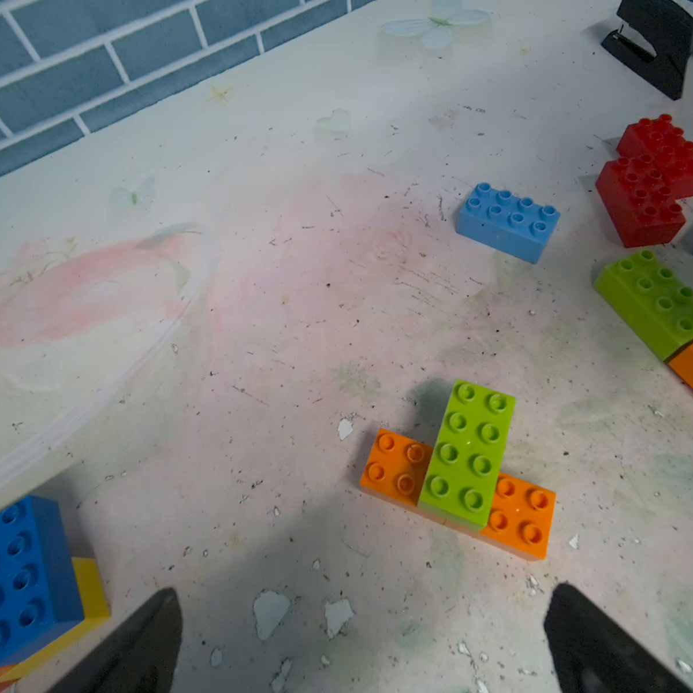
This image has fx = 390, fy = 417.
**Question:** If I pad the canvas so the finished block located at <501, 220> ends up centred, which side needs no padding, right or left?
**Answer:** left

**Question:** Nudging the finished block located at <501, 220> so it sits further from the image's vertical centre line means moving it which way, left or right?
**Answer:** right

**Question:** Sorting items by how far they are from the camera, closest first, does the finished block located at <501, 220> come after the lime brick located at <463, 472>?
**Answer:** yes

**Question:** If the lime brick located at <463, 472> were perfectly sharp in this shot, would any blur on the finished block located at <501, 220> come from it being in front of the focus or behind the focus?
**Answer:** behind the focus

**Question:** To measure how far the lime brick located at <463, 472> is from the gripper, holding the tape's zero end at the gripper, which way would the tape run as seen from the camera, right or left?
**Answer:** right

